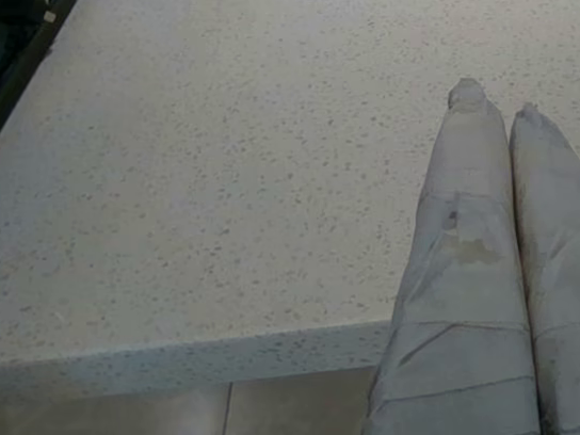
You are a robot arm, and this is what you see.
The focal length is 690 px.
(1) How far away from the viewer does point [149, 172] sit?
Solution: Approx. 425 millimeters.
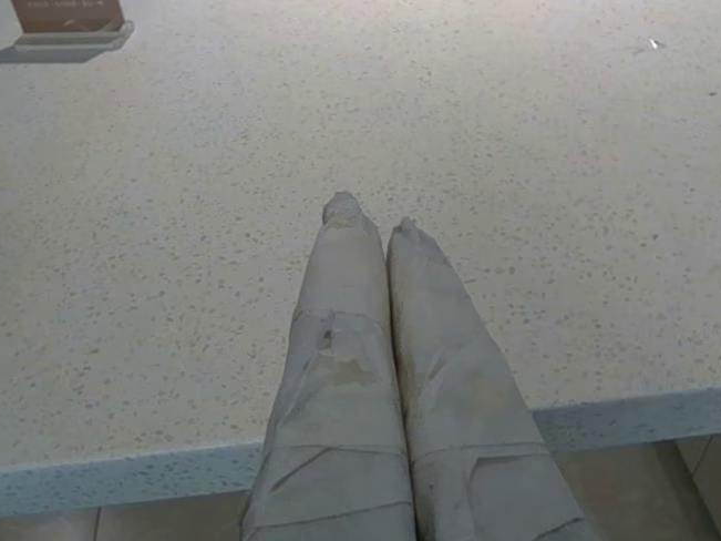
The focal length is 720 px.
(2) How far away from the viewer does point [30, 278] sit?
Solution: Approx. 395 millimeters.
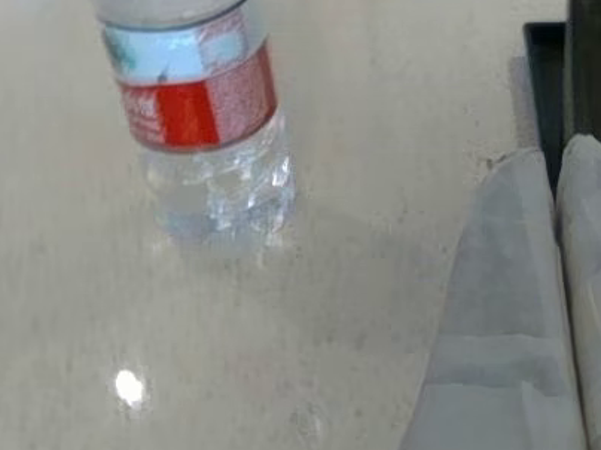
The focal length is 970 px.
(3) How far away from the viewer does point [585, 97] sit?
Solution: Approx. 379 millimeters.
